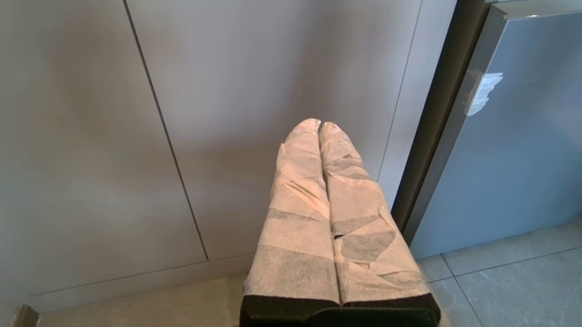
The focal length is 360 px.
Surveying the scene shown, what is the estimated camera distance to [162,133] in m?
0.661

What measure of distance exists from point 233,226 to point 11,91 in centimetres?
54.2

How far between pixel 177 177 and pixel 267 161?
18.7cm

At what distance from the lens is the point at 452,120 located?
0.755 meters

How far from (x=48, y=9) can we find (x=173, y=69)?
0.176 metres

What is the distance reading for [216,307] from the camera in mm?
1046

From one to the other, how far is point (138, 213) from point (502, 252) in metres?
1.093

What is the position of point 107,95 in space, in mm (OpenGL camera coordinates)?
(-295, 108, -577)

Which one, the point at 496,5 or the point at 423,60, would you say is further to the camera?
the point at 423,60

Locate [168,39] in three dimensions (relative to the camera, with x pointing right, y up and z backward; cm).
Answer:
(-18.4, 18.5, -53.7)

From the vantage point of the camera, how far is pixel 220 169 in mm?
766

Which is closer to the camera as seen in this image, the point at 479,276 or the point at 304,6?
the point at 304,6

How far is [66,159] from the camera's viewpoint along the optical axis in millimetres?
646

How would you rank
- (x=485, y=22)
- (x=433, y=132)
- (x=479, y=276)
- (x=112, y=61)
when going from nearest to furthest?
1. (x=112, y=61)
2. (x=485, y=22)
3. (x=433, y=132)
4. (x=479, y=276)

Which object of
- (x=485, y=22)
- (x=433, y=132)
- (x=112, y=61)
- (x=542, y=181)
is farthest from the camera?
(x=542, y=181)

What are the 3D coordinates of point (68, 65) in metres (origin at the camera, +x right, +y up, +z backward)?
(-0.326, 0.144, -0.526)

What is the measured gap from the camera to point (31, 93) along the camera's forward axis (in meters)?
0.541

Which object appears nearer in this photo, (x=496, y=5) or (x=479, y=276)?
(x=496, y=5)

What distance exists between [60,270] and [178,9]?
2.354 feet

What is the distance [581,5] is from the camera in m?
0.612

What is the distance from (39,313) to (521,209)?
1383 mm

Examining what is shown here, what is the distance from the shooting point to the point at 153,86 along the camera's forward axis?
0.586 metres

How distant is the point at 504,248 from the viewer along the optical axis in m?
1.197
